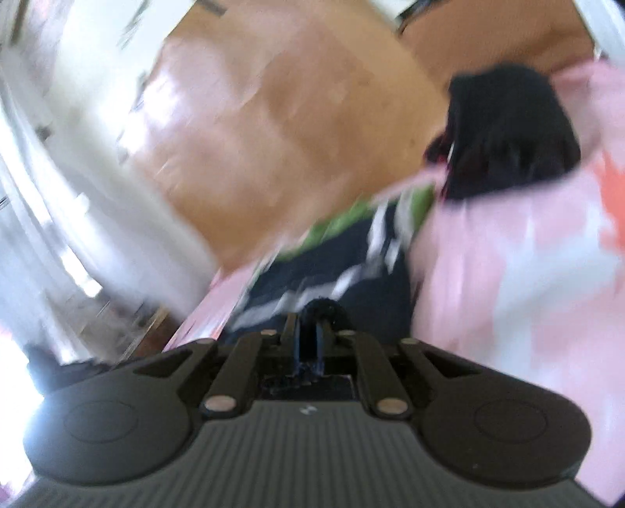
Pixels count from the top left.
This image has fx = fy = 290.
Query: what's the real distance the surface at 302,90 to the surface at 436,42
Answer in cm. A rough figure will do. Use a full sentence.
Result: The straight-line distance between the surface at 302,90 and the surface at 436,42 is 27 centimetres.
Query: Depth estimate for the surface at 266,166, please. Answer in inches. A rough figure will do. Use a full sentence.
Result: The camera is separated from the surface at 266,166 by 26 inches.
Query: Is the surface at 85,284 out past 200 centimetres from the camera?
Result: No.
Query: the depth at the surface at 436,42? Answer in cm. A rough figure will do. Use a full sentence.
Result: Seen from the camera, the surface at 436,42 lies at a depth of 35 centimetres.
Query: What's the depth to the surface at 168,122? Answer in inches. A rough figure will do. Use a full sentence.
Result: The distance from the camera to the surface at 168,122 is 27 inches.
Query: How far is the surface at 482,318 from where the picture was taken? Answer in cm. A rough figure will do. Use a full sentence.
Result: From the viewpoint of this photo, the surface at 482,318 is 20 centimetres away.
